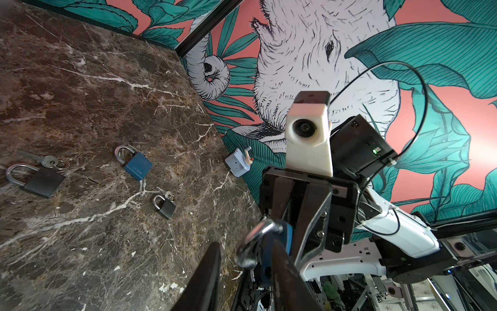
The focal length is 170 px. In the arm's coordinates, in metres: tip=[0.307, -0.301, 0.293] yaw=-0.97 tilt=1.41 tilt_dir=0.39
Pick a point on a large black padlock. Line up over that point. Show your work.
Large black padlock: at (40, 180)
Going straight down, the gripper lands: below the picture
Gap right in the picture ≈ -0.094 m
Gap up in the picture ≈ 0.114 m
Picture right, in the arm's axes = (cos(yaw), sin(yaw)) = (cos(-0.97), sin(-0.97)) = (0.565, -0.825)
Picture up, in the arm's axes = (-sin(yaw), cos(yaw)) = (0.825, 0.565)
Move = gap right × picture right + gap up × picture up = -0.094 × (0.565, -0.825) + 0.114 × (0.825, 0.565) = (0.041, 0.142) m
New position = tip + move = (0.307, -0.301) + (0.041, 0.142) = (0.348, -0.159) m
Distance to move = √(0.041² + 0.142²) = 0.148 m
Lined up before the move (within 0.02 m)? 0.148 ≥ 0.02, so no
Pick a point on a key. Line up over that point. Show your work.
Key: at (166, 192)
Going straight down, the gripper lands: below the picture
Gap right in the picture ≈ 0.082 m
Gap up in the picture ≈ 0.199 m
Picture right, in the arm's axes = (cos(yaw), sin(yaw)) = (cos(-0.97), sin(-0.97)) = (0.565, -0.825)
Picture up, in the arm's axes = (-sin(yaw), cos(yaw)) = (0.825, 0.565)
Move = gap right × picture right + gap up × picture up = 0.082 × (0.565, -0.825) + 0.199 × (0.825, 0.565) = (0.211, 0.045) m
New position = tip + move = (0.307, -0.301) + (0.211, 0.045) = (0.518, -0.256) m
Distance to move = √(0.211² + 0.045²) = 0.216 m
Lined up before the move (within 0.02 m)? 0.216 ≥ 0.02, so no
